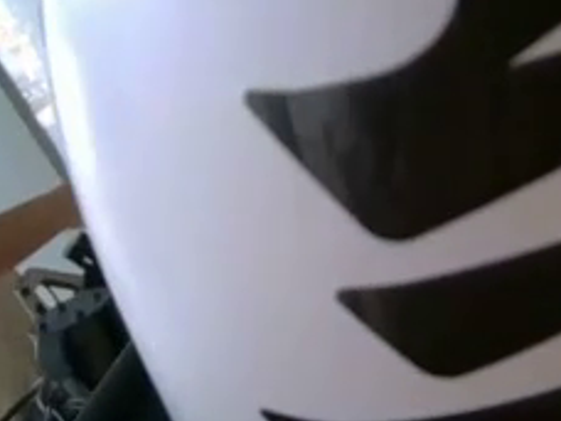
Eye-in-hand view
- dist the spot at pixel x=338, y=409 to the spot at pixel x=554, y=343 (millimeters): 17
- depth to the spot at pixel x=234, y=340 (millimeters): 61
- the spot at pixel x=311, y=252 z-depth (millimeters): 54
- straight-line distance the spot at pixel x=372, y=262 to the spot at pixel x=234, y=340 (millimeters): 14
- the spot at pixel x=338, y=409 depth from viewpoint (millimeters): 60
- distance the spot at pixel x=311, y=252 to the spot at pixel x=404, y=178 (millimeters): 9
